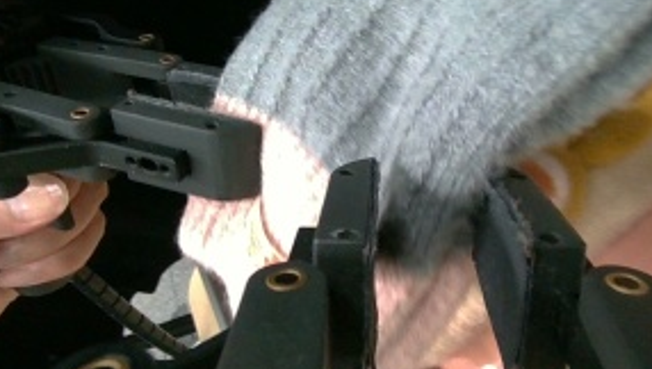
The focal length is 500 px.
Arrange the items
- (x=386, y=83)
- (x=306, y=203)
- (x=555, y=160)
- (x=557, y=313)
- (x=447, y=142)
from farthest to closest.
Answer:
(x=555, y=160) → (x=306, y=203) → (x=386, y=83) → (x=447, y=142) → (x=557, y=313)

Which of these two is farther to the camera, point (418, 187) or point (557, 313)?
point (418, 187)

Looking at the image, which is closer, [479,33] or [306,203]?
[479,33]

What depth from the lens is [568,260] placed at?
0.069 metres

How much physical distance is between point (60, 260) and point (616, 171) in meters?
0.214

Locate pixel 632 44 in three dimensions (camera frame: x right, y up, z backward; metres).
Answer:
(0.059, 0.027, -0.088)

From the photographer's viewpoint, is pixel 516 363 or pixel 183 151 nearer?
pixel 516 363

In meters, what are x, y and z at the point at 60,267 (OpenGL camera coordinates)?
(-0.103, -0.032, -0.206)

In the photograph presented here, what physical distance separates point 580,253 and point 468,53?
57 millimetres

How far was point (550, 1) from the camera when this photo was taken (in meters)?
0.098

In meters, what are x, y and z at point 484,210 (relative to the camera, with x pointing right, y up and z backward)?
(0.030, -0.005, -0.093)

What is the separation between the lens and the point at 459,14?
0.116 metres

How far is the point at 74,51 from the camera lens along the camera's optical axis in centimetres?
17.3

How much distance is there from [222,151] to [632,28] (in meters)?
0.101

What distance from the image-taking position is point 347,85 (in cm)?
12.6

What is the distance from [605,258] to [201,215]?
0.161 meters

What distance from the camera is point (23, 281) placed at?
0.205 metres

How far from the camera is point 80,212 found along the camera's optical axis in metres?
0.196

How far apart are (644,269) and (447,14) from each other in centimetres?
13.8

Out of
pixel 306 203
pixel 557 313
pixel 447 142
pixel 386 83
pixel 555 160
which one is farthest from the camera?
pixel 555 160

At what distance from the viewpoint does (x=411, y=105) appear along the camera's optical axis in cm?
11.7

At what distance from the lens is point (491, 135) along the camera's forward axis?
9.5 cm

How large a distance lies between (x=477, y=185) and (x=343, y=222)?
32mm
